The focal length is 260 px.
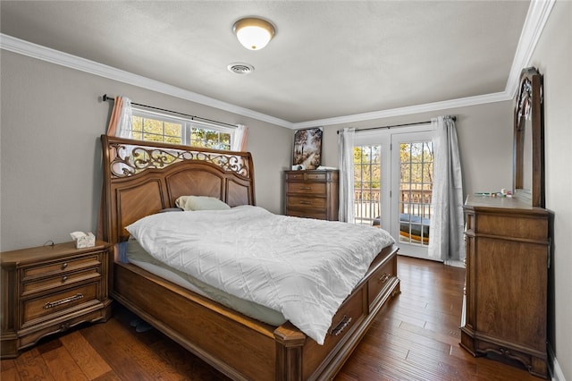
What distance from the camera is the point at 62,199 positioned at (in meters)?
2.49

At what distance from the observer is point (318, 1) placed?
5.58 ft

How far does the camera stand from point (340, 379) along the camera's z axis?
1615mm

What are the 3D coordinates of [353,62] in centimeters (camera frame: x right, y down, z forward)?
(67, -128, 257)

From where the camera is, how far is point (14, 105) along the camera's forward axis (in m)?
2.22

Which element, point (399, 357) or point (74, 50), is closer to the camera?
point (399, 357)

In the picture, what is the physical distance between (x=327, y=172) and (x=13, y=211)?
392cm

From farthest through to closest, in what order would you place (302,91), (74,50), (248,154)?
(248,154) → (302,91) → (74,50)

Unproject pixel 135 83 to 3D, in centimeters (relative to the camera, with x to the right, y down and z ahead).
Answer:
(-175, -124, 299)

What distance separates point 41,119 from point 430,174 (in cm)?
491

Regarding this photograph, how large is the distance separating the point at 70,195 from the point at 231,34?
2.18 metres

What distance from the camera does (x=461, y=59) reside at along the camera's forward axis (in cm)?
252

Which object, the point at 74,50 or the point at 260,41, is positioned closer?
the point at 260,41

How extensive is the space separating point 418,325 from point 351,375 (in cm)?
92

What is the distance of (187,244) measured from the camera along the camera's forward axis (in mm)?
1956

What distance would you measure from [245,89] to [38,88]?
2052 mm

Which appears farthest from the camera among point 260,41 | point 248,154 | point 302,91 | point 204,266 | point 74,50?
point 248,154

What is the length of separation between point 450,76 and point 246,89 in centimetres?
246

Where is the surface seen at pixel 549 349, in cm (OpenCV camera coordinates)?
(170, 103, 167)

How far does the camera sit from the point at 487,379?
160 cm

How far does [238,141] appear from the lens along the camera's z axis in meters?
4.14

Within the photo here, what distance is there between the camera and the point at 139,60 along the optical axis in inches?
101

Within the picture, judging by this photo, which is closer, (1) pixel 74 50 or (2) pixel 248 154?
(1) pixel 74 50
